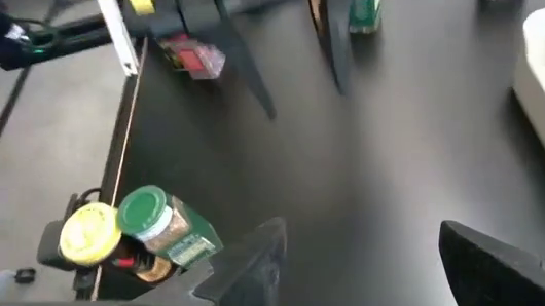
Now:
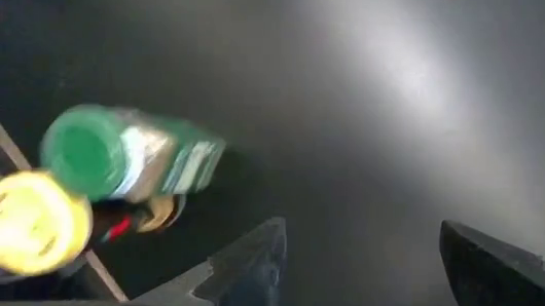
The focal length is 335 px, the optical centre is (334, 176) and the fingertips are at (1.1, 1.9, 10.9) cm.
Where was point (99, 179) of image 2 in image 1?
[137, 223]
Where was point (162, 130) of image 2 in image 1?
[188, 218]
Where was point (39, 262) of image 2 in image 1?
[75, 254]
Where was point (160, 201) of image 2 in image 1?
[162, 261]
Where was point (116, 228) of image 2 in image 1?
[123, 261]
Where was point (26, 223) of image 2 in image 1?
[83, 231]
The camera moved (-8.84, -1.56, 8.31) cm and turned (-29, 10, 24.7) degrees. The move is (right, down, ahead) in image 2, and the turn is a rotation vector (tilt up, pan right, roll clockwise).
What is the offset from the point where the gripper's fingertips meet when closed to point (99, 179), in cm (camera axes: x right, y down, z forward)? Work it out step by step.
In image 1: (137, 223)
Lens distortion: small
Without the rotation = (137, 223) rotated by (29, -10, -24.7) degrees = (57, 153)
Parallax in x = 57 - 99 = -42 px
Pixels from centre = 57 - 334 = -277 px
Depth = (focal length * move right - pixels from centre * move ahead) / parallax = (335 * (-8.84) - (-277) * 8.31) / (-42) = (-2961.4 - (-2301.87)) / (-42) = -659.53 / (-42) = 15.7 cm
Right of the camera ~ -11.2 cm
Down from the camera ~ 0.1 cm
From the fingertips = (right, down, depth) - fingertips = (-11.2, 0.1, 15.7) - (1.1, 1.9, 10.9) = (-12.3, -1.8, 4.8) cm
If I closed now, would that point be between the fingertips? no
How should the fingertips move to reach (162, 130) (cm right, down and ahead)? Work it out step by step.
In image 1: (188, 218)
Lens distortion: small
Without the rotation = (188, 218) rotated by (29, -10, -24.7) degrees = (106, 124)
Parallax in x = 106 - 162 = -56 px
Pixels from centre = 106 - 334 = -228 px
Depth = (focal length * move right - pixels from centre * move ahead) / parallax = (335 * (-8.84) - (-228) * 8.31) / (-56) = (-2961.4 - (-1894.68)) / (-56) = -1066.72 / (-56) = 19.0 cm
Right of the camera = (x - centre x) * depth / focal length = (162 - 334) * 19.0 / 335 = -9.8 cm
Down from the camera = (y - centre y) * depth / focal length = (130 - 176) * 19.0 / 335 = -2.6 cm
From the fingertips = (right, down, depth) - fingertips = (-9.8, -2.6, 19.0) - (1.1, 1.9, 10.9) = (-10.9, -4.5, 8.1) cm
If I closed now, would that point be between the fingertips? no
